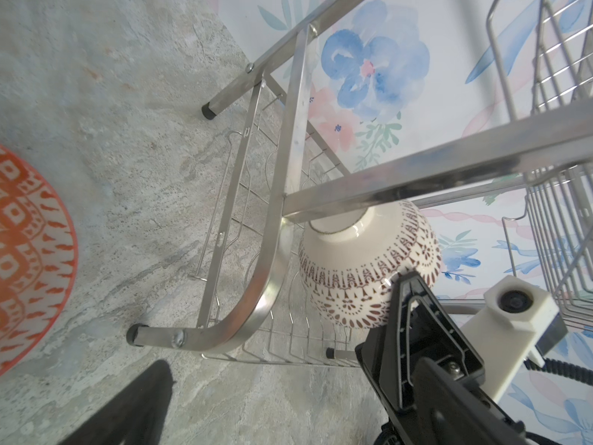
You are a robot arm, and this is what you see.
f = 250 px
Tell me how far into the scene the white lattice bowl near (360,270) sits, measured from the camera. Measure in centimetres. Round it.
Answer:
Looks like 16 centimetres.
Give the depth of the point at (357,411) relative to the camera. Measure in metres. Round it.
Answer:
The depth is 0.46 metres.
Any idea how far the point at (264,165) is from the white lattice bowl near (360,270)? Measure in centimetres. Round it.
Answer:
It's about 24 centimetres.
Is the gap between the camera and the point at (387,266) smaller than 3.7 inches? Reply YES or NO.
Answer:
NO
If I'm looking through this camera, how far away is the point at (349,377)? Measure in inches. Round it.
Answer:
It's 18 inches away.
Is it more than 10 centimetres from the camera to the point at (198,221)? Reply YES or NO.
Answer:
YES
